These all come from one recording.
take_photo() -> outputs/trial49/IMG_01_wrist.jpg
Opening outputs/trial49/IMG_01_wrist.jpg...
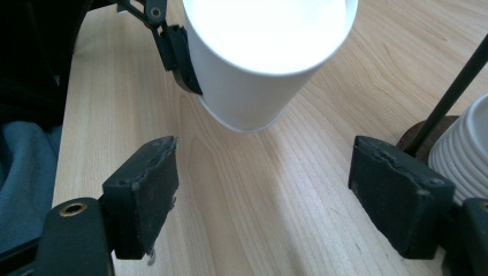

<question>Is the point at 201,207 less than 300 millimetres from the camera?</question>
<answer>Yes</answer>
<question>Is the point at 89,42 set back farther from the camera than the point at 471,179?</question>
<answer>Yes</answer>
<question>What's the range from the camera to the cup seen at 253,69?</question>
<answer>89 millimetres</answer>
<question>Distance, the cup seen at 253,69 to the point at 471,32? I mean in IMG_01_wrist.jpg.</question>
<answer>313 millimetres</answer>
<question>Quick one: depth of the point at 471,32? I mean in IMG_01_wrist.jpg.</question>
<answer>268 millimetres</answer>
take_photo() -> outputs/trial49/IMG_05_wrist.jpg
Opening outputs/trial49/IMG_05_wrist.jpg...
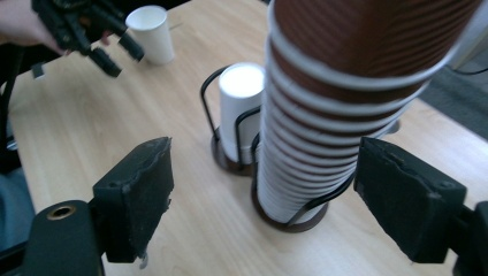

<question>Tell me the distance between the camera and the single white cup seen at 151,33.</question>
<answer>448 millimetres</answer>
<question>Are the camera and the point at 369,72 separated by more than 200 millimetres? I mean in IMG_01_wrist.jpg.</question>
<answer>Yes</answer>
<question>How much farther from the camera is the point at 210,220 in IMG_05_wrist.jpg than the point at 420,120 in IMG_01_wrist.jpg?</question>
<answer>130 millimetres</answer>
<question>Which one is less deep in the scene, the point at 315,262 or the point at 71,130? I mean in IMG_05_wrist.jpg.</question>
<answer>The point at 315,262</answer>
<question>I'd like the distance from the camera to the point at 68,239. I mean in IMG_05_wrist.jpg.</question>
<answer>53 millimetres</answer>
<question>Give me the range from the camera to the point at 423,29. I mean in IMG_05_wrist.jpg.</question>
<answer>95 millimetres</answer>
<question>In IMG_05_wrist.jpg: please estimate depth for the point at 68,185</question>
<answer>380 millimetres</answer>
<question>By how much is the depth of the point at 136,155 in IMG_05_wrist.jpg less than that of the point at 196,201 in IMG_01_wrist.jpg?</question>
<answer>110 millimetres</answer>
